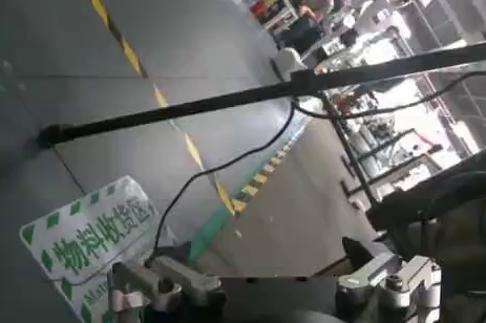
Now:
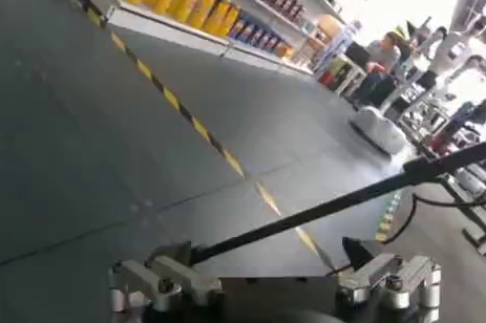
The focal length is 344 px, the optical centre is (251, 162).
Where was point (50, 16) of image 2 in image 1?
out of view
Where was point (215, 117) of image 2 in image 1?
[121, 2]
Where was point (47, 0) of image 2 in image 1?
out of view
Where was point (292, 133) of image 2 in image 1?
[206, 49]
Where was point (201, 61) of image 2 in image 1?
out of view
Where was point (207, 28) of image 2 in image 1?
out of view
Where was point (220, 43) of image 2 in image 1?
out of view
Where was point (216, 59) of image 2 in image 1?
out of view
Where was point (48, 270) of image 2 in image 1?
out of view
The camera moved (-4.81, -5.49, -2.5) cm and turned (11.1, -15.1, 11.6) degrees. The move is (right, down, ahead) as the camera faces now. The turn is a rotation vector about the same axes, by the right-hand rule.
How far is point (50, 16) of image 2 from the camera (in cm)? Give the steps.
Match in image 1: out of view, so can't triangulate
Estimated depth ≈ 101.1 cm
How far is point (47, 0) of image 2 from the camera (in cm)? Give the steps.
Match in image 1: out of view, so can't triangulate
Estimated depth ≈ 107.0 cm
